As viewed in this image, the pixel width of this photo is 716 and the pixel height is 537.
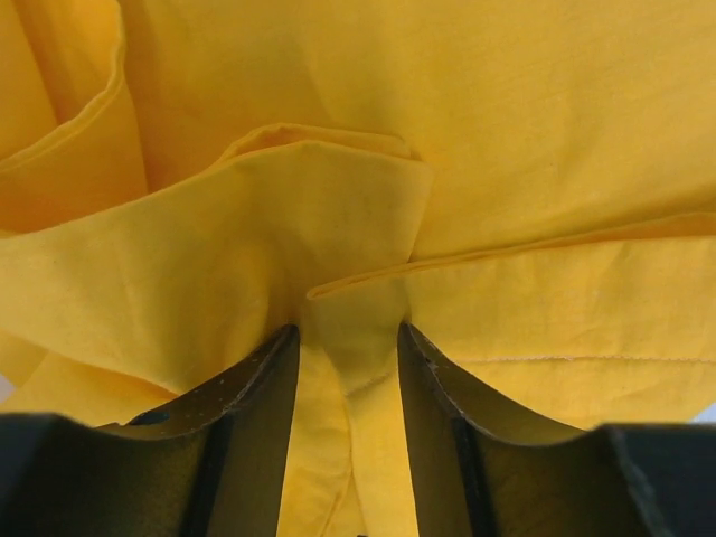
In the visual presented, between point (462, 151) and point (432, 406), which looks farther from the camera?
point (462, 151)

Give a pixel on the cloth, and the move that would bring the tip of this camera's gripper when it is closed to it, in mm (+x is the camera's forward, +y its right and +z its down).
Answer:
(446, 134), offset (-26, 29, -59)

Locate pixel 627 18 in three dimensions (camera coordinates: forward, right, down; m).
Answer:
(0.109, 0.068, -0.064)

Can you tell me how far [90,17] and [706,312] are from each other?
0.654 ft

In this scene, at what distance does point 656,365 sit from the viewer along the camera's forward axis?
0.15 meters

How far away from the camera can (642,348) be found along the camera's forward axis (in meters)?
0.15

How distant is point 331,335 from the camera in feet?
0.48

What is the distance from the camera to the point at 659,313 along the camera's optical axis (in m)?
0.14

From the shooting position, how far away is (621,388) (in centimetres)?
15.4

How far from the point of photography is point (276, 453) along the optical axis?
108 millimetres

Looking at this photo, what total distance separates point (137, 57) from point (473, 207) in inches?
4.06

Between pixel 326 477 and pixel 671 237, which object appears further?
pixel 326 477

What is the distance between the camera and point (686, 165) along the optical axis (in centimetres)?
12.6

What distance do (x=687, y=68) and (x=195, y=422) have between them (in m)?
0.14

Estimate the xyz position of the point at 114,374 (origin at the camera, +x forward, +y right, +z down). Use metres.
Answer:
(0.132, -0.074, 0.031)

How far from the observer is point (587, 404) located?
6.23 inches

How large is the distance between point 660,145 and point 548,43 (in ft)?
0.15

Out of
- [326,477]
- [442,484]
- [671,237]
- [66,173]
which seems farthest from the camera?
[326,477]
